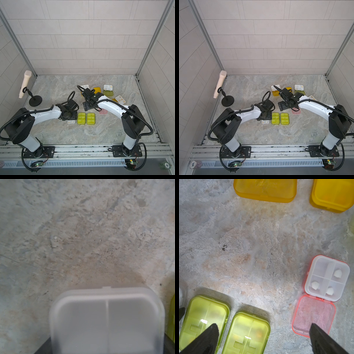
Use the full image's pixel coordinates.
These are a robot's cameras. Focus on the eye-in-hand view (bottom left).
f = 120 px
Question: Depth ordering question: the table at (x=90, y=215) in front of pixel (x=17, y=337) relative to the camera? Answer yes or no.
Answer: Yes.

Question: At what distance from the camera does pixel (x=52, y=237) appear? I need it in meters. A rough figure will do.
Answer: About 0.08 meters.

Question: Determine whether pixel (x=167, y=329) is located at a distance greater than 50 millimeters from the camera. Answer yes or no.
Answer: Yes.

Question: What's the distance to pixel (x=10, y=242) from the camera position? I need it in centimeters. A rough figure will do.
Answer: About 9 centimeters.

